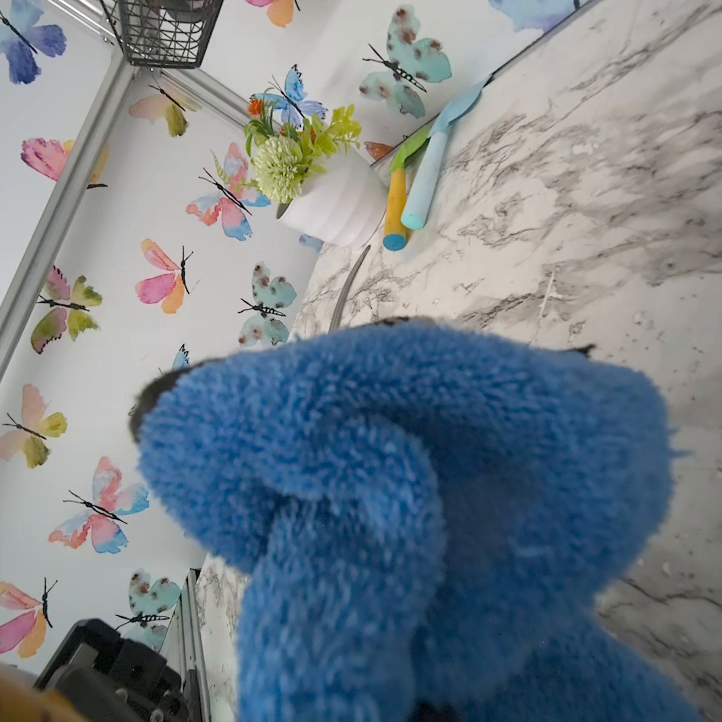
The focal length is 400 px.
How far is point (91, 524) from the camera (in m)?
0.66
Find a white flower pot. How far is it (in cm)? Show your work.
Pixel: (334, 212)
Endpoints: (309, 178), (372, 233)
Apparent size = √((372 - 309)² + (233 - 178)²) = 84 px
Real size ≈ 10.8 cm
Distance from the camera = focal length · real size / apparent size = 400 · 10.8 / 84 = 51.4 cm
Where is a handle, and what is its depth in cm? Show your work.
Pixel: (423, 191)
Endpoints: (411, 229), (439, 130)
Apparent size = √((439 - 411)² + (229 - 130)²) = 103 px
Real size ≈ 11.1 cm
Distance from the camera = focal length · real size / apparent size = 400 · 11.1 / 103 = 43.1 cm
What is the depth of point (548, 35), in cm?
35.7
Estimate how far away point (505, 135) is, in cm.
35.3
